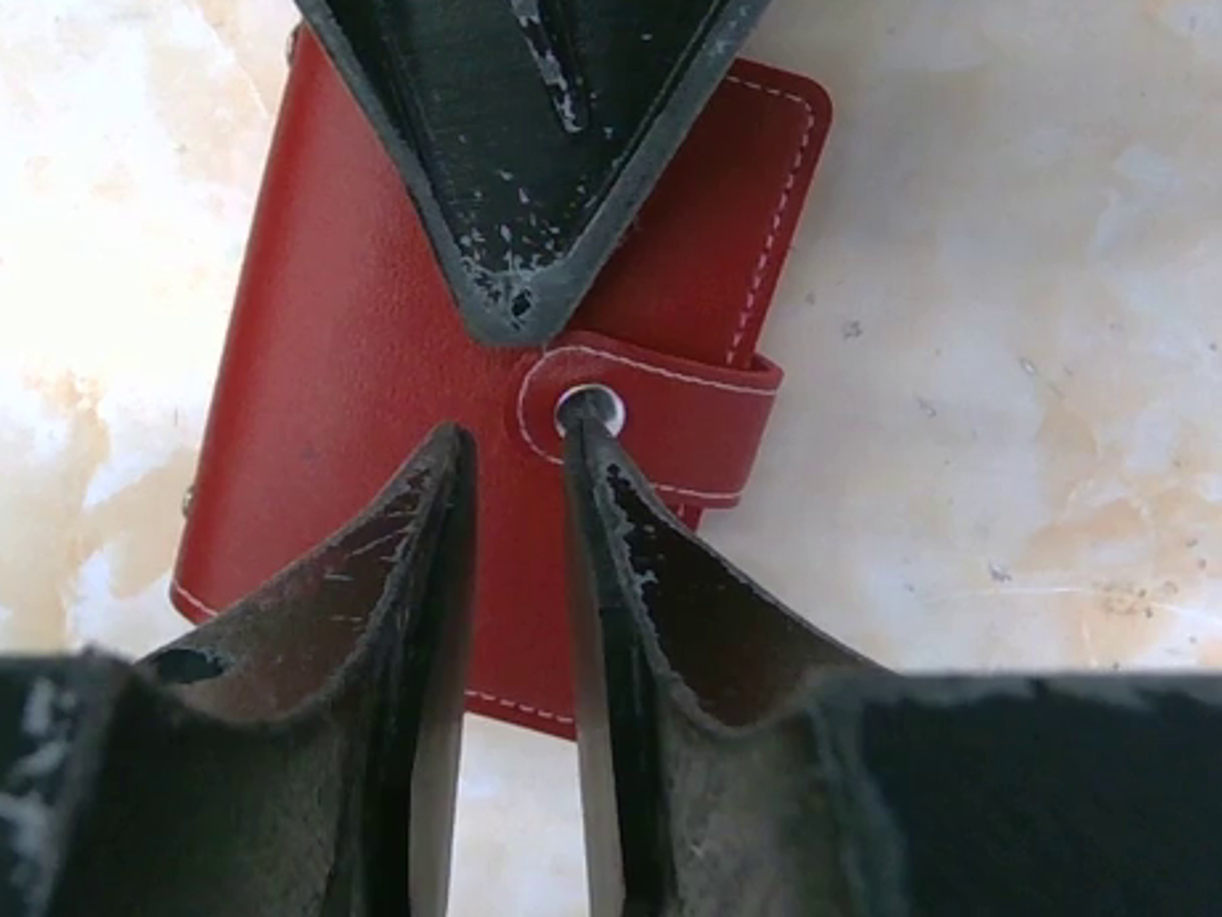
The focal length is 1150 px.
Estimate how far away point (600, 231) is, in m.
0.137
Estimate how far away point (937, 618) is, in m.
0.195
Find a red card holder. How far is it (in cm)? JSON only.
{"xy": [356, 364], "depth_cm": 16.5}
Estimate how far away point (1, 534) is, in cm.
19.5
